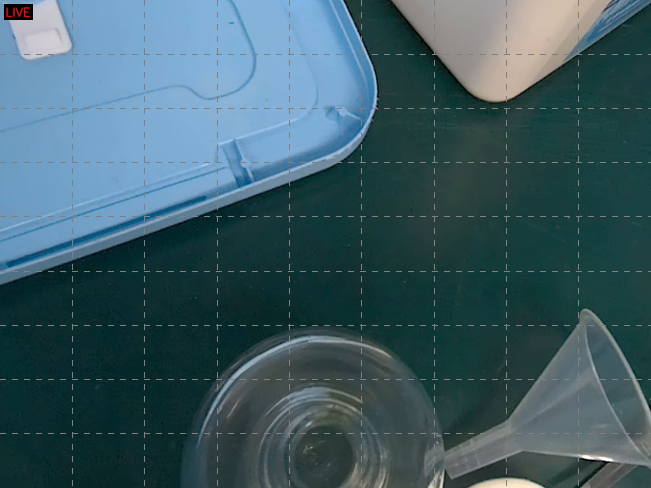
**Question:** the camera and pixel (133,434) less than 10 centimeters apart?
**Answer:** No

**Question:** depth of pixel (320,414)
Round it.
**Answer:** Approximately 16 centimeters

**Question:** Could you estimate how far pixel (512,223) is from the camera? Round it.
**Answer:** Approximately 24 centimeters

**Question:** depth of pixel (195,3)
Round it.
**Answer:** Approximately 26 centimeters

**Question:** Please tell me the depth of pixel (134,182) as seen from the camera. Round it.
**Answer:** Approximately 23 centimeters

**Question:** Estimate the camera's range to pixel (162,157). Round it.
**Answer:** Approximately 23 centimeters

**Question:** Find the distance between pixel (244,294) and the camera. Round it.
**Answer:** Approximately 23 centimeters

